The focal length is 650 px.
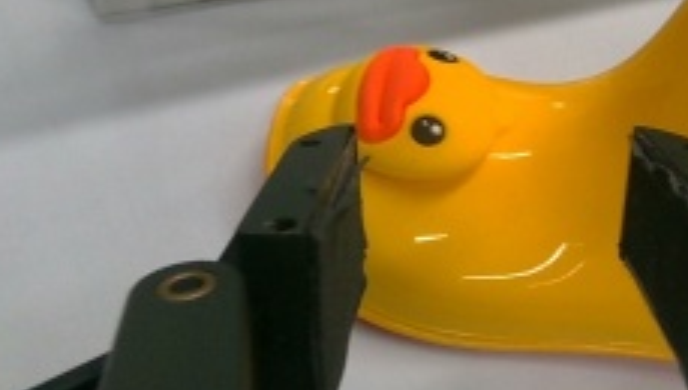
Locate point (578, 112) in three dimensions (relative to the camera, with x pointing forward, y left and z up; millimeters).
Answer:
(184, -69, 24)

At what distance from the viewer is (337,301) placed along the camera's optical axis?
0.294 feet

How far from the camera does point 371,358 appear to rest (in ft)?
0.606

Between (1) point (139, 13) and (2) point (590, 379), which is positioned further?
(1) point (139, 13)

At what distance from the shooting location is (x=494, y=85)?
0.187 m

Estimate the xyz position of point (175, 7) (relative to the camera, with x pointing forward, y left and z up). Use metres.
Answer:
(0.247, 0.059, 0.068)

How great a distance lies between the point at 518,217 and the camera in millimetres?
181

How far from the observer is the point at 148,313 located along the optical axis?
0.074 m

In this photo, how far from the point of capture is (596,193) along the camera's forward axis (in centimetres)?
18.0

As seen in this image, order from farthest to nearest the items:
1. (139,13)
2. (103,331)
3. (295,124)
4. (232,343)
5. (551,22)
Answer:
1. (551,22)
2. (139,13)
3. (295,124)
4. (103,331)
5. (232,343)

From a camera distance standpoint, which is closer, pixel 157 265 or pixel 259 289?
pixel 259 289

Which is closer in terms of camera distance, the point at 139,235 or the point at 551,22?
the point at 139,235

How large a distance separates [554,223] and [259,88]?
0.112 metres

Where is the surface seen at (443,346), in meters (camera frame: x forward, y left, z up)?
(0.191, -0.030, -0.045)

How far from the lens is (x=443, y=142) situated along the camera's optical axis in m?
0.171

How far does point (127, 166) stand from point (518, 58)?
0.161m

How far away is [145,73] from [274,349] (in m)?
0.165

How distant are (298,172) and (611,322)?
129mm

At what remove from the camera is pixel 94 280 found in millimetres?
185

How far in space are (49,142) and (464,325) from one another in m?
0.131

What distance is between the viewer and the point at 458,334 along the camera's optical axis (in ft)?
0.605

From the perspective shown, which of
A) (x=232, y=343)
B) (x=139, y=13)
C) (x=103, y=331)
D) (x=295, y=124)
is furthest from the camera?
(x=139, y=13)
